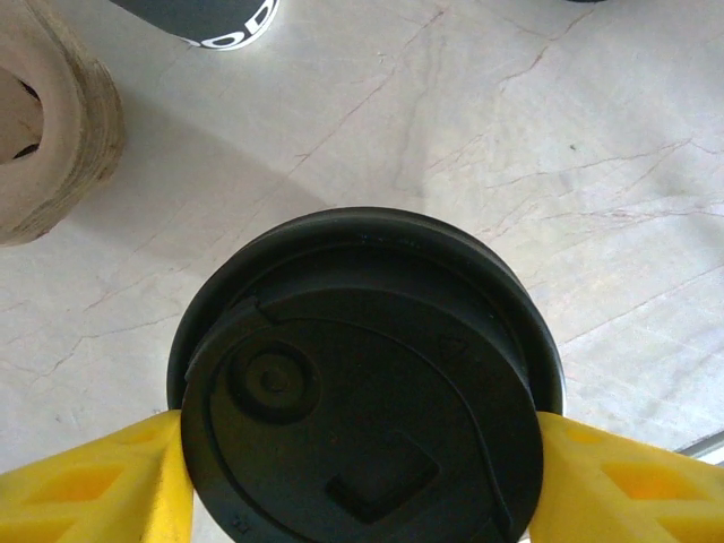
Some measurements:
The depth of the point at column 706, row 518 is 5.7 centimeters.
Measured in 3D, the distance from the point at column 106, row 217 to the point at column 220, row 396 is 20.2 centimeters.
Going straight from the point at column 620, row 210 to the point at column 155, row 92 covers 25.2 centimeters.
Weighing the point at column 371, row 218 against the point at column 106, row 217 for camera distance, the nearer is the point at column 371, row 218.
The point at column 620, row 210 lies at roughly 23.4 centimeters from the camera.
